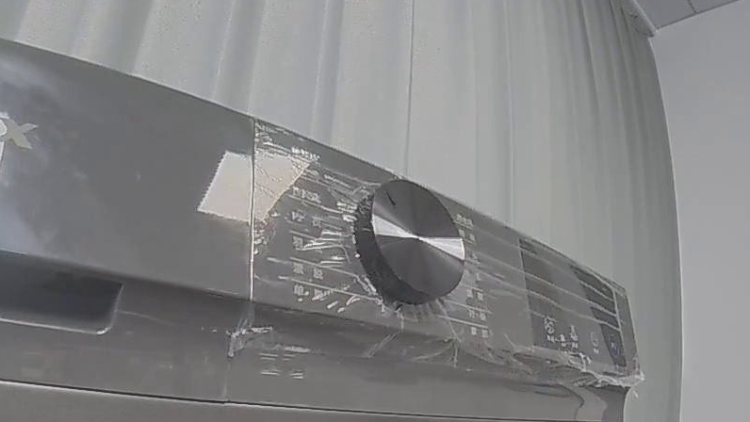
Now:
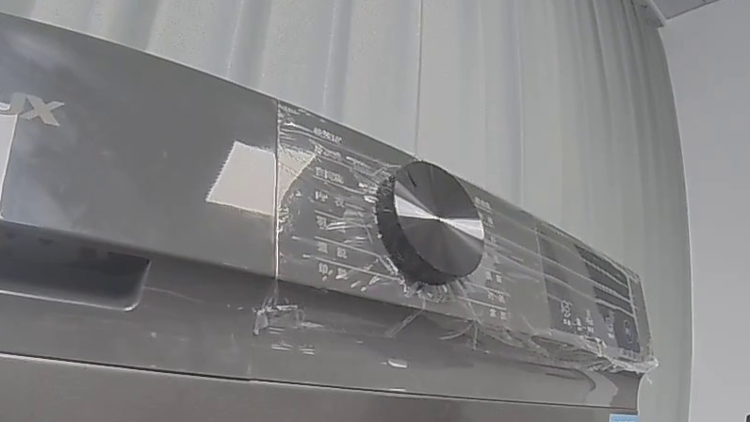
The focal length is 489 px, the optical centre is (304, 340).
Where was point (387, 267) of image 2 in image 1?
[365, 286]
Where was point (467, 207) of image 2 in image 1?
[447, 225]
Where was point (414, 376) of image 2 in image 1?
[393, 395]
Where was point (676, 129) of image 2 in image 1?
[666, 139]
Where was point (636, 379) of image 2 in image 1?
[622, 393]
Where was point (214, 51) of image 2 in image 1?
[203, 60]
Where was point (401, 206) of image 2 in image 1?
[379, 225]
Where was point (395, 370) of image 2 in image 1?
[373, 390]
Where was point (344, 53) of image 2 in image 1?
[334, 64]
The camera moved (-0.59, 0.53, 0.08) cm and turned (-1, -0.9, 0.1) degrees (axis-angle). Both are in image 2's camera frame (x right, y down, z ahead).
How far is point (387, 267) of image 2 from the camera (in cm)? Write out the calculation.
Same point in image 1: (365, 286)
Lens distortion: small
Corrected for the turn = (365, 286) rotated by (1, 0.9, -0.1) degrees = (373, 277)
Disparity in x = 373 - 387 = -14 px
Pixels from centre = 373 - 304 = 69 px
Depth = (focal length * move right - pixels from centre * move ahead) / disparity = (489 * (-0.59) - 69 * 0.08) / (-14) = (-288.51 - 5.52) / (-14) = -294.03 / (-14) = 21.0 cm
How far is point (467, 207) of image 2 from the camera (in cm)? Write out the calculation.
Same point in image 1: (447, 225)
Lens distortion: too large to triangulate
Estimated depth: about 23.3 cm
